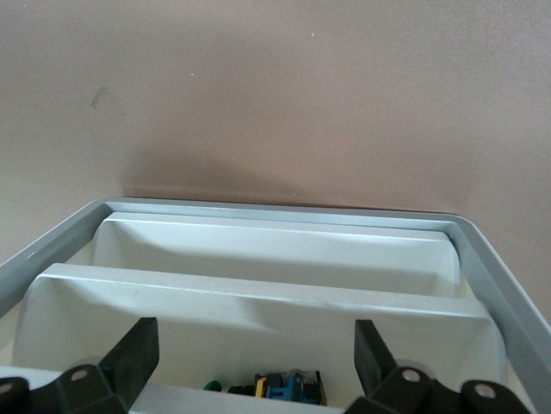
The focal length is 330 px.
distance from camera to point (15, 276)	19 centimetres
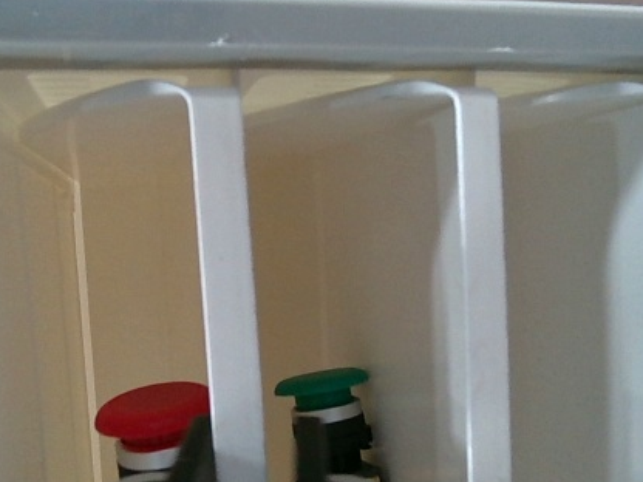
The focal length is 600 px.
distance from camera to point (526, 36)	15 centimetres
